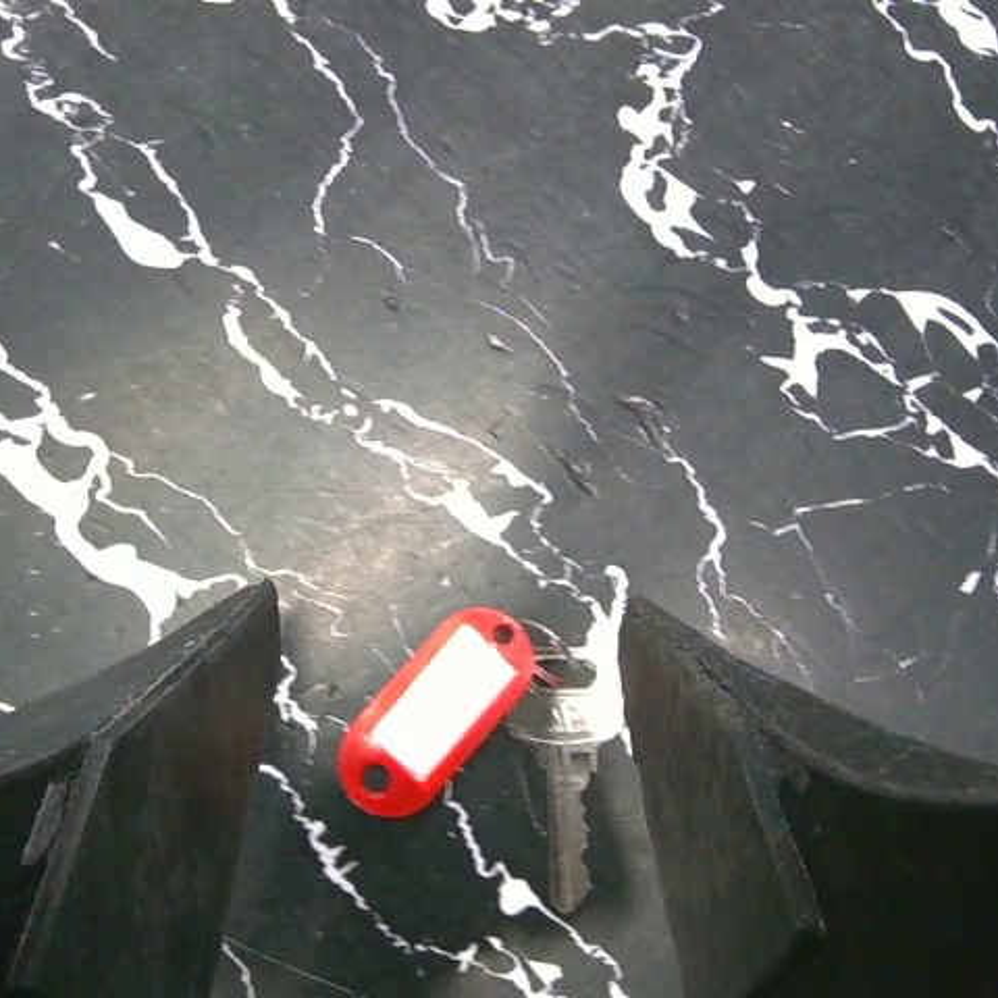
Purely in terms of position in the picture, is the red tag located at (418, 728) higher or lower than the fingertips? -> lower
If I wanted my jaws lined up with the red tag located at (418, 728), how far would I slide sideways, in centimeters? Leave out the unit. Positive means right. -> -0.4
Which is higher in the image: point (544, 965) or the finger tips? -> the finger tips
